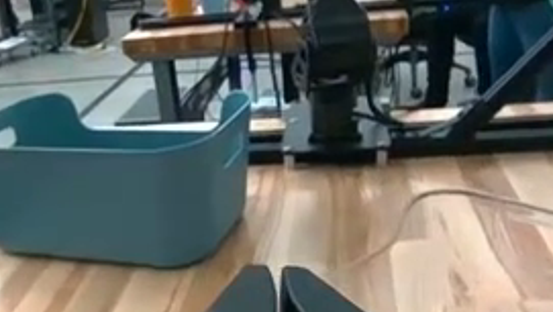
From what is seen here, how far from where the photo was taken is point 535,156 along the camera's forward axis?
774mm

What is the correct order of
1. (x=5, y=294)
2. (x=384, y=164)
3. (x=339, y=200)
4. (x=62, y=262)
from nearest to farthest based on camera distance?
(x=5, y=294) < (x=62, y=262) < (x=339, y=200) < (x=384, y=164)

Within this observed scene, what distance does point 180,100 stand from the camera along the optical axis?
2.139m

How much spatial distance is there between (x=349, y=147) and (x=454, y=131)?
124 mm

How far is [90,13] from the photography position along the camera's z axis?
553.6 centimetres

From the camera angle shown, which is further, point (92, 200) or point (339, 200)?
point (339, 200)

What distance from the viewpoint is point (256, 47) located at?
1.842 metres

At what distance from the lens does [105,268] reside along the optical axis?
23.49 inches

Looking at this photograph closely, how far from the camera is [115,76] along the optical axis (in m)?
4.879

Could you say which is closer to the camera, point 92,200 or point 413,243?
point 92,200

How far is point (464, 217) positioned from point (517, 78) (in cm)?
20.8

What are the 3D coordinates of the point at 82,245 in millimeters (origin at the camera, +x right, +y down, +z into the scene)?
(-179, 83, 593)

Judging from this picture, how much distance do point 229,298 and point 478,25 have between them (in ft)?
6.378

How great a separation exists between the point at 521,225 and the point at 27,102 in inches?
20.29

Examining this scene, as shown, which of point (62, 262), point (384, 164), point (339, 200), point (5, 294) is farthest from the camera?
point (384, 164)

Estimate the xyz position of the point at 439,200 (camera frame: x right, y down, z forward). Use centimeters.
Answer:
(16.3, 4.6, 68.1)

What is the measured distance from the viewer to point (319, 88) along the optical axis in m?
0.792

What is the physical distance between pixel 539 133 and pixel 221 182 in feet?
1.358

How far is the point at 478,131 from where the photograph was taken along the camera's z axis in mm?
809

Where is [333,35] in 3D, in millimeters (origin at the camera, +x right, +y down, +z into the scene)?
(62, -134, 752)

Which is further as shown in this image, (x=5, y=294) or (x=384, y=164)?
(x=384, y=164)

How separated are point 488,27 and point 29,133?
1445mm

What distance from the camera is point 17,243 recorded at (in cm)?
61.4
